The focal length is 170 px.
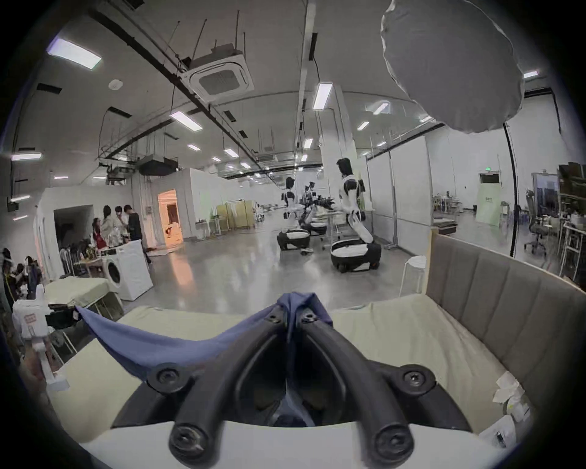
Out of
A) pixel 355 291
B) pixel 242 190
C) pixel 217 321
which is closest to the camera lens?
pixel 217 321

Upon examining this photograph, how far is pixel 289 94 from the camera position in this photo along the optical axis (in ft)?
15.912

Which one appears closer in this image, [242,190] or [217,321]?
[217,321]

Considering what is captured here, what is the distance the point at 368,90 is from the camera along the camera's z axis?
4.490 metres

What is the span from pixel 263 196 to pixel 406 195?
6.163m

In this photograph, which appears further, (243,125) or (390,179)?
(243,125)

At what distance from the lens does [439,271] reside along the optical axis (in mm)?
662

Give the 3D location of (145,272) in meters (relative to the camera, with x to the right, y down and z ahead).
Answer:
(-2.422, 0.622, 2.123)

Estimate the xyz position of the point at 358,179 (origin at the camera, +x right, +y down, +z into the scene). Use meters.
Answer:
(0.887, -0.752, 2.182)

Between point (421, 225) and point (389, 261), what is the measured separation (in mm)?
723

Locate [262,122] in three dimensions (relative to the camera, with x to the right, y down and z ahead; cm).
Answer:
(-138.8, -508.3, 669.6)

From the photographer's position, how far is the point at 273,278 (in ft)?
8.230

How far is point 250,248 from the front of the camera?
4.461m

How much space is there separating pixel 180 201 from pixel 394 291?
751.9 centimetres

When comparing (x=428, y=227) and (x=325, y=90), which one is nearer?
(x=428, y=227)

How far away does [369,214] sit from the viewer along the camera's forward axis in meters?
3.949

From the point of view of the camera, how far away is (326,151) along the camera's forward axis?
525.8cm

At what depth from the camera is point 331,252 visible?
8.021ft

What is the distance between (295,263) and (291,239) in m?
0.724

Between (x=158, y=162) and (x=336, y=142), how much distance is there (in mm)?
6381

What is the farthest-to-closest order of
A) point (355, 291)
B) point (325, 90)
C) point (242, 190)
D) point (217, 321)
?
point (242, 190) > point (325, 90) > point (355, 291) > point (217, 321)

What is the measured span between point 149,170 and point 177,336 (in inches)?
278.04

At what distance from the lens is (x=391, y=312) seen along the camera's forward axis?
2.373 feet
